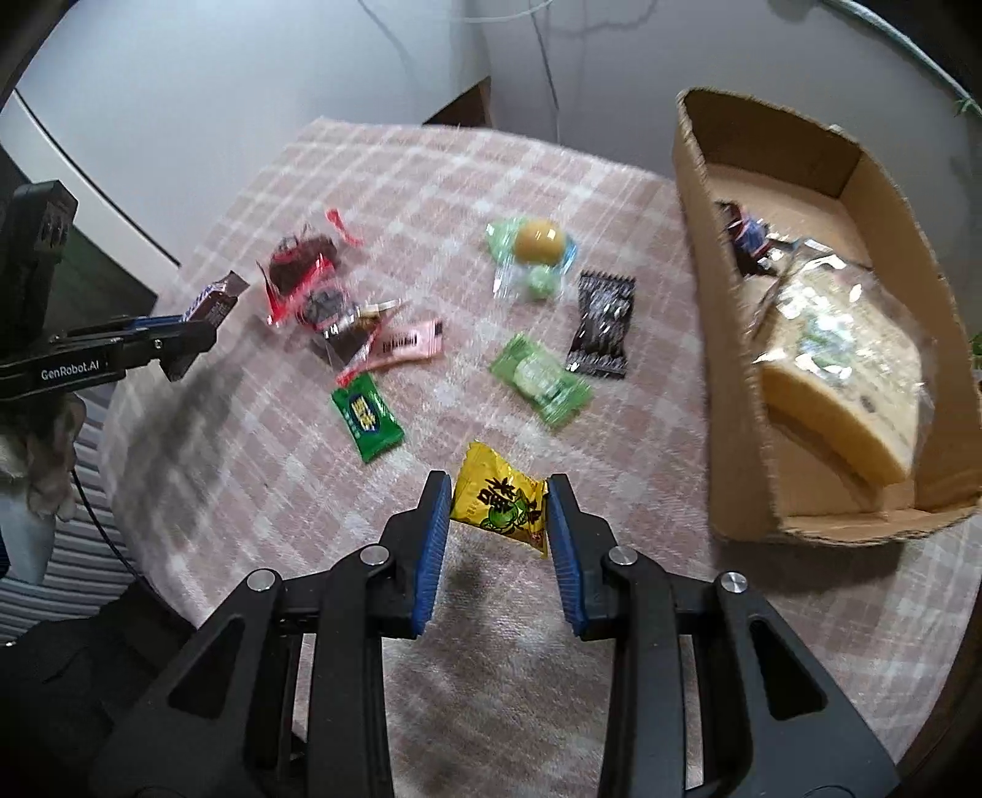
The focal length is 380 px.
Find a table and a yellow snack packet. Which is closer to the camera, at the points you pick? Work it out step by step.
Table: pixel (306, 552), depth: about 16.1 cm
Yellow snack packet: pixel (501, 501), depth: about 11.7 cm
Compare the depths: 11.7 < 16.1
Closer to the camera: yellow snack packet
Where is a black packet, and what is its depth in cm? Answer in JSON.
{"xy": [602, 325], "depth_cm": 16.9}
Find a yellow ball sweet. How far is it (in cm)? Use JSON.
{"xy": [539, 242], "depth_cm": 18.5}
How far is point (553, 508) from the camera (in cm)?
10.6
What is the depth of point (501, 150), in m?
0.242
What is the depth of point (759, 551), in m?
0.128
